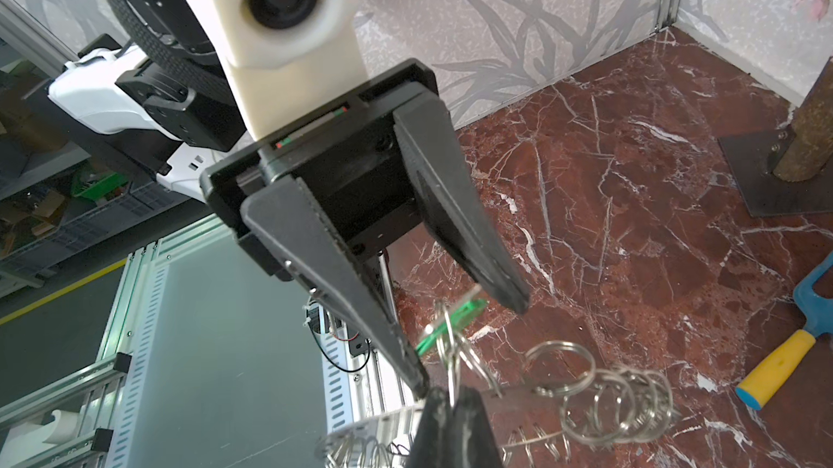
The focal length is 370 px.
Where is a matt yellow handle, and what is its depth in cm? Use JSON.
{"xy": [769, 375], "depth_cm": 39.4}
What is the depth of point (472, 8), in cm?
68.9
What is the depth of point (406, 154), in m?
0.158
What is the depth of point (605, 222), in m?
0.568
